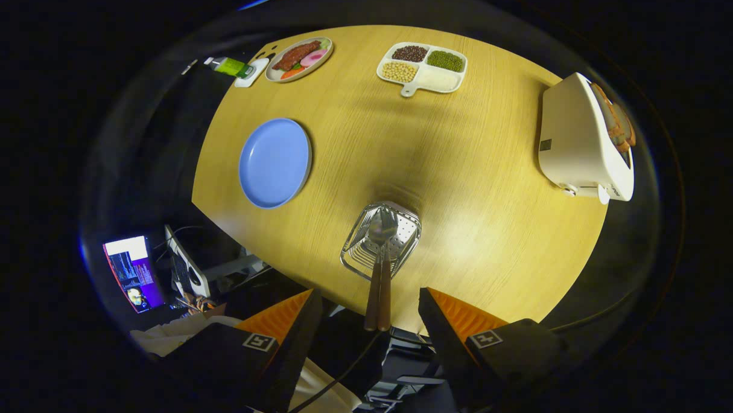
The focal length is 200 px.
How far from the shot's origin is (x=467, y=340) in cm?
6.1

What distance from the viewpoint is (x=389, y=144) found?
1.030 feet

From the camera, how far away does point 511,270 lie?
0.857ft

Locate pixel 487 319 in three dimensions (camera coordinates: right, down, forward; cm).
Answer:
(6.8, 7.2, 7.9)

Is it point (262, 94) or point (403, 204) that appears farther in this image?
point (262, 94)

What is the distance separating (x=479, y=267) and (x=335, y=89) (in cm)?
47.0

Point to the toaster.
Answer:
(584, 140)

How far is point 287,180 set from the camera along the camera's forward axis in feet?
1.21

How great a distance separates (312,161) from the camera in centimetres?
35.7

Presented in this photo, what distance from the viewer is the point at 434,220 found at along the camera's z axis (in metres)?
0.30

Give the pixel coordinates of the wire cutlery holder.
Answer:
[406,232]

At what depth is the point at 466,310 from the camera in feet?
0.31

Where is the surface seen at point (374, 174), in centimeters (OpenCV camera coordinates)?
(1.3, -6.1, 32.5)

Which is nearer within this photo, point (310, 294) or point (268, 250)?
point (310, 294)

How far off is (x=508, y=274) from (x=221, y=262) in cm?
178.8

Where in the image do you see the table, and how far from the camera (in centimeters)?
[463,174], 28.2 centimeters

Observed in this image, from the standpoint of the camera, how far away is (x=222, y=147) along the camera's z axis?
446mm

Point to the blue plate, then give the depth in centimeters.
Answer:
(275, 163), 37.8 centimeters

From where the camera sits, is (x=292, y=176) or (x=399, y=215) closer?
(x=399, y=215)

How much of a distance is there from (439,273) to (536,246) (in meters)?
0.19

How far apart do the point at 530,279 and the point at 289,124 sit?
0.58 m
